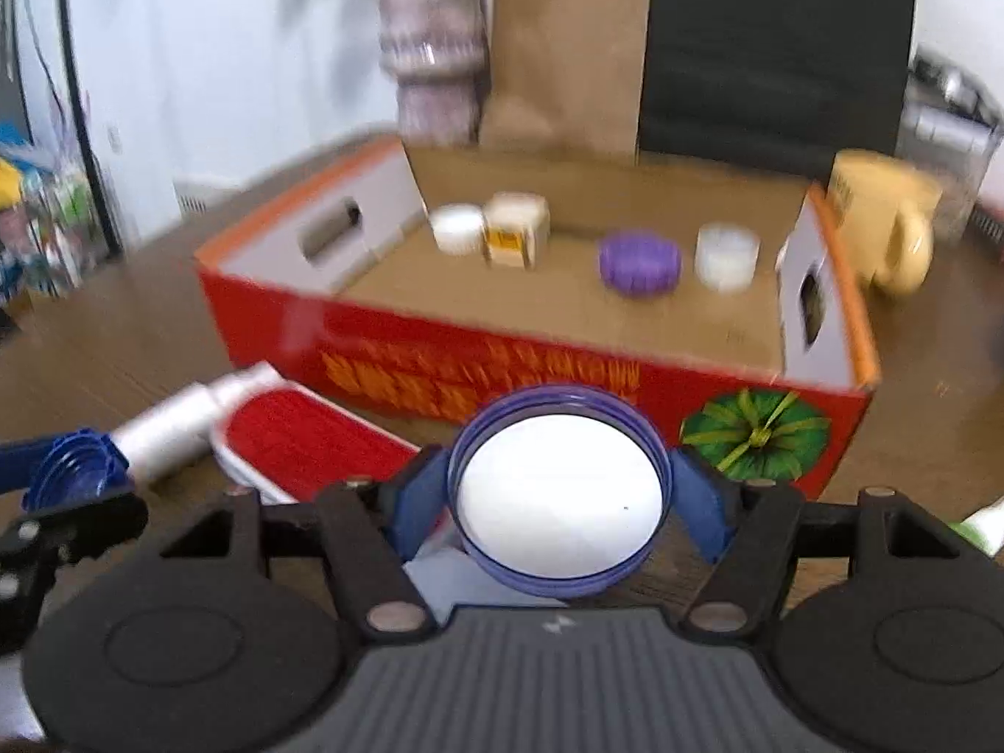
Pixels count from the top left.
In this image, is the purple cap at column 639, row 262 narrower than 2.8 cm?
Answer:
no
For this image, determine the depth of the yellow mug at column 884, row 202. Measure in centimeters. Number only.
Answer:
34.8
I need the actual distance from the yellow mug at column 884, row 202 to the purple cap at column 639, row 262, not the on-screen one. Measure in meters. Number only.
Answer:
0.195
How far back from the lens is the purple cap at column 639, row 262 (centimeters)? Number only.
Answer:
35.4
